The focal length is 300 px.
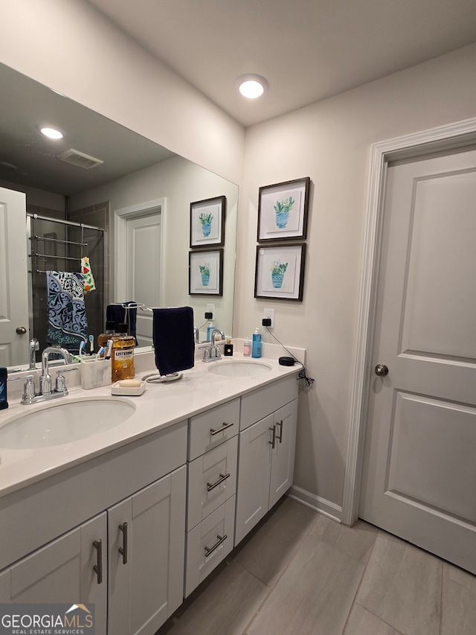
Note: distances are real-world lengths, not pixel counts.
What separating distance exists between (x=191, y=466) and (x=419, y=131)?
5.82ft

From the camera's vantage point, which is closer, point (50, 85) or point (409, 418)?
point (50, 85)

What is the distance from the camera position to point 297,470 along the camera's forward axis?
187 centimetres

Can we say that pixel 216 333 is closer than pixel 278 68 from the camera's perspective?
No

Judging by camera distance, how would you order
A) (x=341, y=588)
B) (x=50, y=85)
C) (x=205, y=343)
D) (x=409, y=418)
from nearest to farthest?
(x=50, y=85) < (x=341, y=588) < (x=409, y=418) < (x=205, y=343)

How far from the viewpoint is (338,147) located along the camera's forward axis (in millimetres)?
1620

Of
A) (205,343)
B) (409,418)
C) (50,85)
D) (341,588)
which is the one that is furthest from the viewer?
(205,343)

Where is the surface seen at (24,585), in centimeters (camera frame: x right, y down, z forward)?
(-49, 61, 68)

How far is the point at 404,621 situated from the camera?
1.18m

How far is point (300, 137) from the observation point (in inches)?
68.7

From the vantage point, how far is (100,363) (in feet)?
4.09

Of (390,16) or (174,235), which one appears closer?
(390,16)

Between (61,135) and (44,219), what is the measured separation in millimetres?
337

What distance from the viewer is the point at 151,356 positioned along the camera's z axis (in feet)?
5.03

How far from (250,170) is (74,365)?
5.25ft

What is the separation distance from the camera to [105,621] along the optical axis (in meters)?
0.85

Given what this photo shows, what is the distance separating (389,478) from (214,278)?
1.53 metres

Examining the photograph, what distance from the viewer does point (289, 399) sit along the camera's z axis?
171 cm

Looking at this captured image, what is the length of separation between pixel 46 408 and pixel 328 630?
135cm

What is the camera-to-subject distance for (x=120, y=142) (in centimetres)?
133

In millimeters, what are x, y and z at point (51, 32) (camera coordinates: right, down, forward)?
(-671, -1026, 1063)

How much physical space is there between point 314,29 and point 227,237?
3.50 feet

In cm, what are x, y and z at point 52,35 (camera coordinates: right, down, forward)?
(-67, -102, 107)
